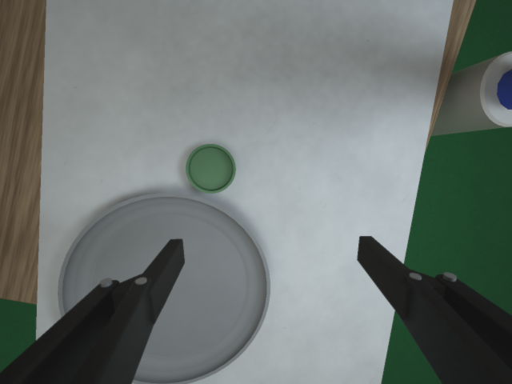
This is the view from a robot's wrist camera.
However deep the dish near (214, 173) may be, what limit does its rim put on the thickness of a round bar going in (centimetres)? 5 centimetres
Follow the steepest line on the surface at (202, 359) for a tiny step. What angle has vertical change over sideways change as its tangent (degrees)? 20°
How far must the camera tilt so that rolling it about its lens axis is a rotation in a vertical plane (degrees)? 80°
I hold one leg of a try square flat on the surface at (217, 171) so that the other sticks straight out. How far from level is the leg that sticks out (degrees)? 90°
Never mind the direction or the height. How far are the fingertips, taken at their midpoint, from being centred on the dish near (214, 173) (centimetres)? 6 centimetres
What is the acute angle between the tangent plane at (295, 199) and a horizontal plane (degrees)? 0°
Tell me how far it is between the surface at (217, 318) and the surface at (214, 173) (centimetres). 18 centimetres
